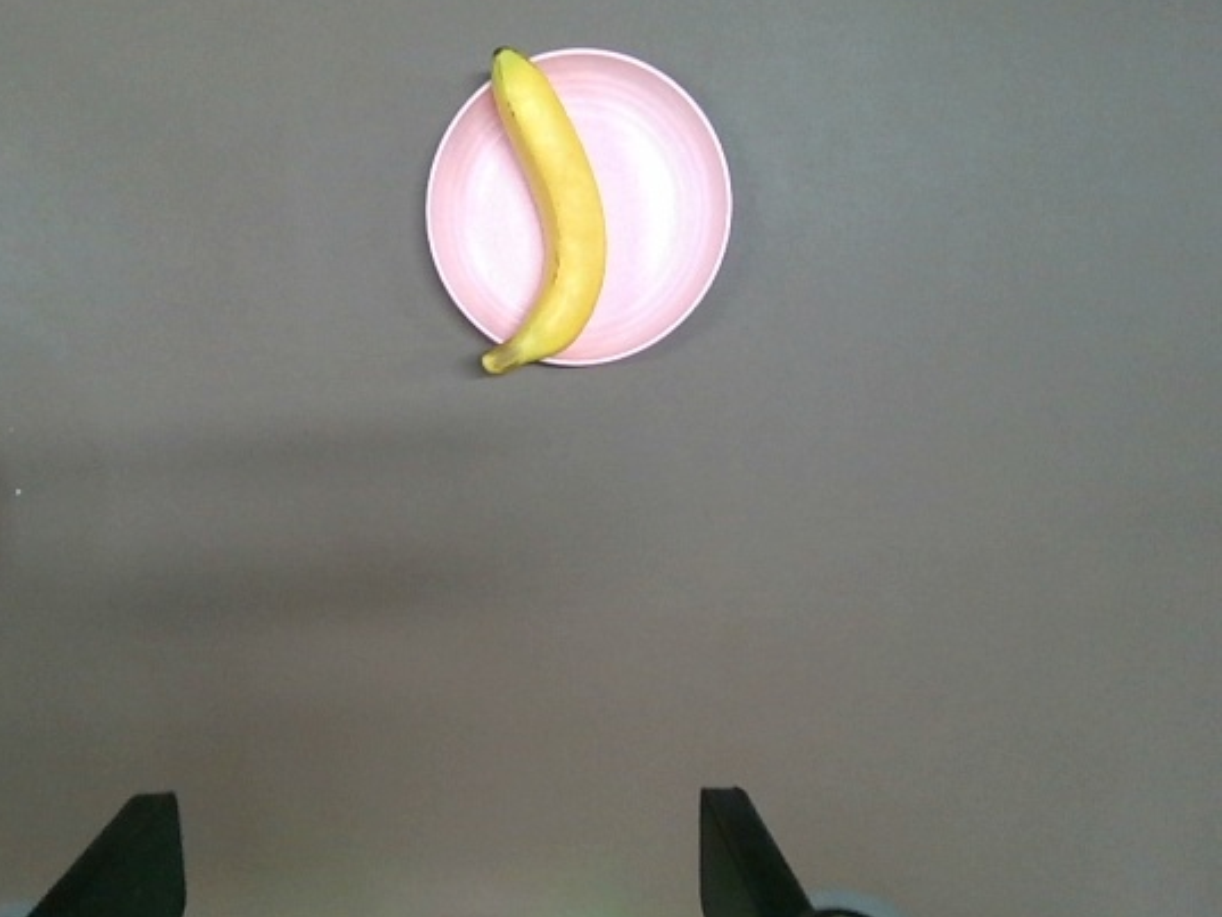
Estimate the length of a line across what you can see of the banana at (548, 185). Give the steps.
Real size ≈ 16.5 cm
Endpoints: (543, 357), (551, 87)
Size in pixels = √((551 − 543)² + (357 − 87)²) = 270 px
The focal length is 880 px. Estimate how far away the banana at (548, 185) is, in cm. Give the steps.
Depth = focal length × real size ÷ size in pixels = 880 × 16.5 ÷ 270 = 53.8 cm
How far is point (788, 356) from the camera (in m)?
0.609
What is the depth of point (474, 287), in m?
0.587
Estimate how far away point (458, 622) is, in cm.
65.7
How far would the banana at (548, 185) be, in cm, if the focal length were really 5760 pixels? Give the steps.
Depth = focal length × real size ÷ size in pixels = 5760 × 16.5 ÷ 270 = 352.0 cm
